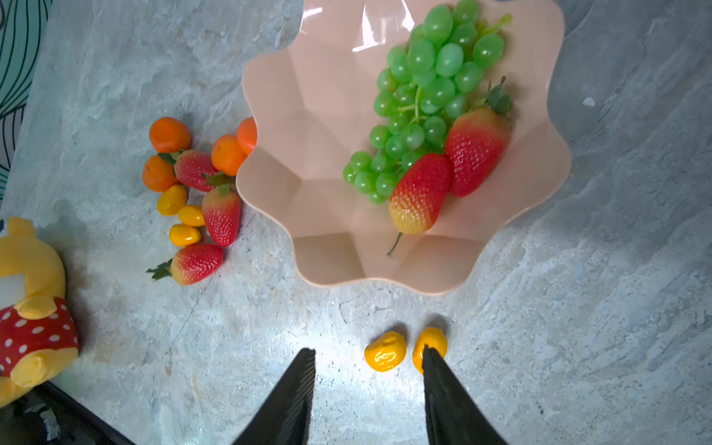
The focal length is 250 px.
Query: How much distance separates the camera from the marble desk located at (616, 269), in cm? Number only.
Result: 19.4
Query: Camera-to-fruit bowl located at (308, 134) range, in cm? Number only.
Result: 24.6
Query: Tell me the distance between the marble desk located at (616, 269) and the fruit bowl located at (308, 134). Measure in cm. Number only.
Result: 28.0
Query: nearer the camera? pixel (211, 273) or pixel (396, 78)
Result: pixel (396, 78)
